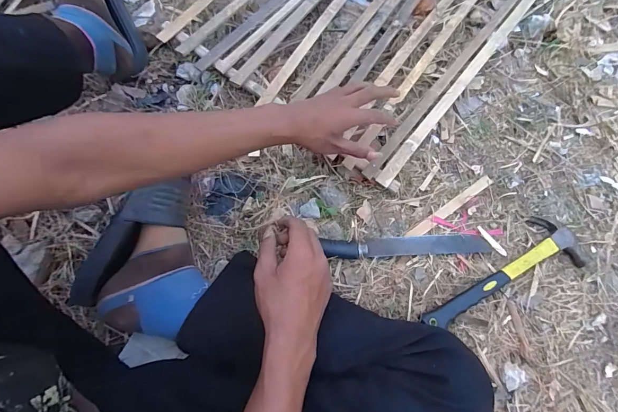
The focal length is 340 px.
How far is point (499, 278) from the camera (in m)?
0.475
